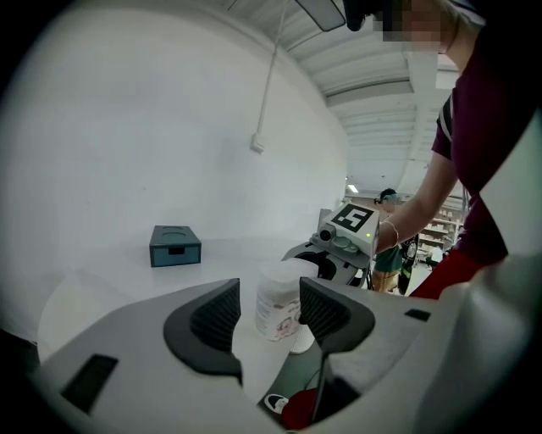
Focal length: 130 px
I need to know which is nearer the camera, the spot at pixel x=351, y=113 or the spot at pixel x=318, y=135. Answer in a sentence. -> Comparing the spot at pixel x=351, y=113 with the spot at pixel x=318, y=135, the nearer to the camera is the spot at pixel x=318, y=135.
How far is the spot at pixel x=235, y=180 from me, looking through this camera? No need to be exact. Tell me briefly. -> The depth of the spot at pixel x=235, y=180 is 67 centimetres.
Who is nearer to the camera, the spot at pixel x=334, y=249 or the spot at pixel x=196, y=148? Answer in a sentence. -> Between the spot at pixel x=196, y=148 and the spot at pixel x=334, y=249, the nearer to the camera turns out to be the spot at pixel x=334, y=249.
From the camera, how far is the spot at pixel x=275, y=271? No need to be exact. Answer in a sentence. -> Measured from the camera, the spot at pixel x=275, y=271 is 12 centimetres away.
What distance is the spot at pixel x=252, y=139 from the camera at? No need to be exact. Answer in a sentence. -> Along the camera's viewing axis, the spot at pixel x=252, y=139 is 68 centimetres out.
